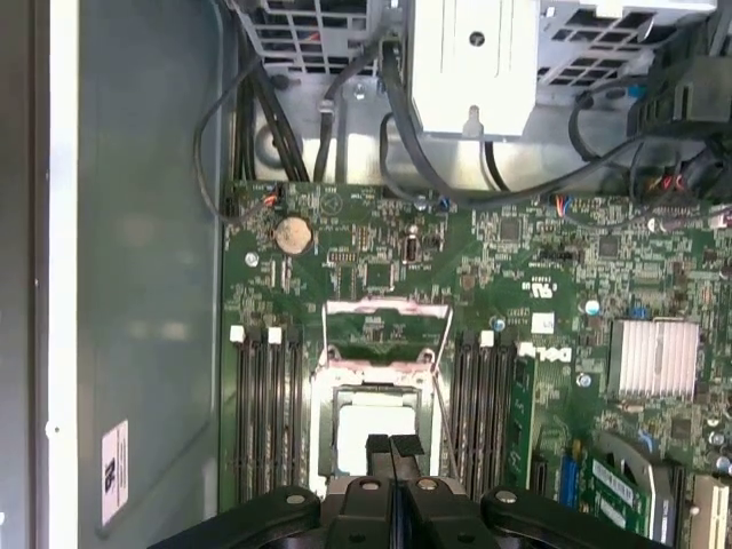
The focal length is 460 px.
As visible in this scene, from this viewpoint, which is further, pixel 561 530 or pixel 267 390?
pixel 267 390

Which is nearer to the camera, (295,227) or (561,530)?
(561,530)

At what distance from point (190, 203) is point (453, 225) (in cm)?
14.2

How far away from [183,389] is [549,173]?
9.36 inches

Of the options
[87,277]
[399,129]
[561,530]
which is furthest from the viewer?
[399,129]

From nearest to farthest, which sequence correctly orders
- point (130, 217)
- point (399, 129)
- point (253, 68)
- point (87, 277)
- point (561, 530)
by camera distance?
point (561, 530) < point (87, 277) < point (130, 217) < point (399, 129) < point (253, 68)

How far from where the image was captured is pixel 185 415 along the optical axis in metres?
0.219

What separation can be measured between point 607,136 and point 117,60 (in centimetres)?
26.3

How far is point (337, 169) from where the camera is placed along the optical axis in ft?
0.897

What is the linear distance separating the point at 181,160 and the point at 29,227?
0.332 ft

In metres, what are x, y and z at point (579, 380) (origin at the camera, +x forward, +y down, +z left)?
(0.266, 0.059, -0.127)

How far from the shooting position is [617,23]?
0.629 ft

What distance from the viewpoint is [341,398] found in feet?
0.853

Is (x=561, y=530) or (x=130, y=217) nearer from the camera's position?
(x=561, y=530)

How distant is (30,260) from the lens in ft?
0.358

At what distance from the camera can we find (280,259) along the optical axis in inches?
10.27

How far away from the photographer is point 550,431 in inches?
10.59

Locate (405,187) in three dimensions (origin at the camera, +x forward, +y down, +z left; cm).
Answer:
(26.1, -5.4, -2.4)

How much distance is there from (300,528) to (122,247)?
110mm

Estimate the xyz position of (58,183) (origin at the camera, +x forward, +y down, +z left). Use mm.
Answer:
(109, -24, 74)

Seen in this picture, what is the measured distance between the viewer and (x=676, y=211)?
0.858 ft

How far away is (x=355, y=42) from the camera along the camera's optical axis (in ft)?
0.725

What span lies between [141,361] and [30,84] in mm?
101
